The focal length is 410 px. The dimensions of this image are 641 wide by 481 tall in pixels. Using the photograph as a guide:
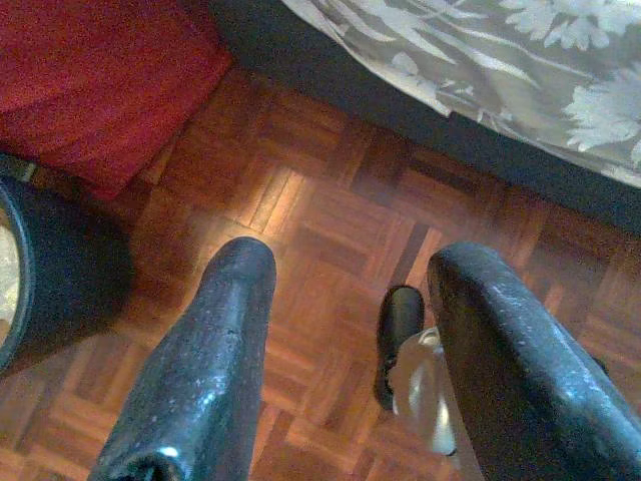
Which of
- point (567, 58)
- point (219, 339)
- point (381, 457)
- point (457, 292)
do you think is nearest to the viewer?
point (219, 339)

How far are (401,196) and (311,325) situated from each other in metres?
0.257

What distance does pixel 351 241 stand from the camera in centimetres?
66.6

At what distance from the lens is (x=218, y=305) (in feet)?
0.226

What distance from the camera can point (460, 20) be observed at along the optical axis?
345 mm

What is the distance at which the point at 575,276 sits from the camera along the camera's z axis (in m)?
0.665

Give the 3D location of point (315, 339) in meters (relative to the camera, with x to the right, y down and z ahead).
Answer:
(-0.004, 0.163, 0.663)

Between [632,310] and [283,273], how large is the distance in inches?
23.22

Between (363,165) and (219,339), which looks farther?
(363,165)

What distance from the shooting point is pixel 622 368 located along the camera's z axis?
665 millimetres

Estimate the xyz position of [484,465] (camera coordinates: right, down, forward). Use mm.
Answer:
(31, 42, 74)

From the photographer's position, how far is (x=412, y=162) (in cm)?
66.6

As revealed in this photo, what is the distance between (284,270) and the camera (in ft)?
2.181

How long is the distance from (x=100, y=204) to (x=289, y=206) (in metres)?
0.312

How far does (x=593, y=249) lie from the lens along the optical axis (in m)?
0.666

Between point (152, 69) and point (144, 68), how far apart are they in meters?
0.015

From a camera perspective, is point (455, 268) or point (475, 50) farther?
point (475, 50)

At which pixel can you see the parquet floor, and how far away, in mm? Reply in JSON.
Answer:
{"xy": [321, 211], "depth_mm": 668}
